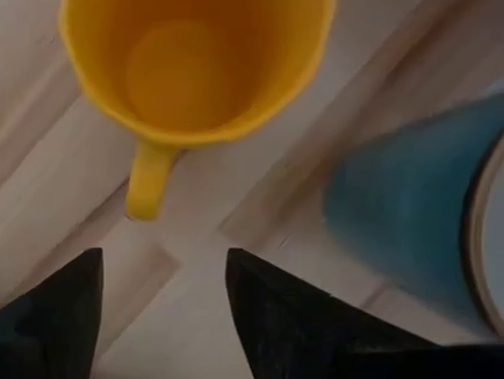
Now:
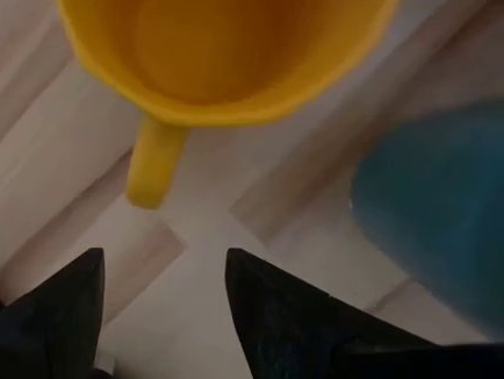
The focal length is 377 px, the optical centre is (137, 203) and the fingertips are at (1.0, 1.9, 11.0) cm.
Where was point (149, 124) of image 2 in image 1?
[143, 149]
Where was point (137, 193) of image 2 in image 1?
[134, 208]
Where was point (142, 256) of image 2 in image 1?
[140, 276]
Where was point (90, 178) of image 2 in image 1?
[92, 205]
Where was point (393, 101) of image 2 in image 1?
[349, 129]
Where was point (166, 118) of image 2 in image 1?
[158, 140]
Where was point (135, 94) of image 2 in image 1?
[131, 122]
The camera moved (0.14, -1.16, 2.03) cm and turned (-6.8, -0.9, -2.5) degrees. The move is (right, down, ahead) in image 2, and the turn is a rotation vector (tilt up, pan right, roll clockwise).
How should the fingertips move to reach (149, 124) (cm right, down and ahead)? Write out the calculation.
In image 1: (143, 149)
Lens distortion: small
Corrected for the turn = (143, 149) rotated by (6.8, 0.9, 2.5) degrees = (153, 103)
Parallax in y = 103 - 124 = -21 px
Pixels from centre = 103 - 203 = -100 px
Depth = (focal length * move down - pixels from centre * move ahead) / parallax = (377 * (-1.16) - (-100) * 2.03) / (-21) = (-437.32 - (-203)) / (-21) = -234.32 / (-21) = 11.2 cm
Right of the camera = (x - centre x) * depth / focal length = (149 - 137) * 11.2 / 377 = 0.4 cm
Down from the camera = (y - centre y) * depth / focal length = (124 - 203) * 11.2 / 377 = -2.3 cm
From the fingertips = (right, down, depth) - fingertips = (0.4, -2.3, 11.2) - (1.0, 1.9, 11.0) = (-0.6, -4.2, 0.2) cm
Would the fingertips close on that exact spot? no
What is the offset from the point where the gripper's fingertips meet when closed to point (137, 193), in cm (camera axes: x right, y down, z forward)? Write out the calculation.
In image 1: (134, 208)
Lens distortion: small
Corrected for the turn = (134, 208) rotated by (6.8, 0.9, 2.5) degrees = (141, 163)
Parallax in y = 163 - 193 = -30 px
Pixels from centre = 163 - 203 = -40 px
Depth = (focal length * move down - pixels from centre * move ahead) / parallax = (377 * (-1.16) - (-40) * 2.03) / (-30) = (-437.32 - (-81.2)) / (-30) = -356.12 / (-30) = 11.9 cm
Right of the camera = (x - centre x) * depth / focal length = (137 - 137) * 11.9 / 377 = 0.0 cm
Down from the camera = (y - centre y) * depth / focal length = (193 - 203) * 11.9 / 377 = -0.3 cm
From the fingertips = (right, down, depth) - fingertips = (0.0, -0.3, 11.9) - (1.0, 1.9, 11.0) = (-1.0, -2.2, 0.9) cm
Would the fingertips close on that exact spot? no
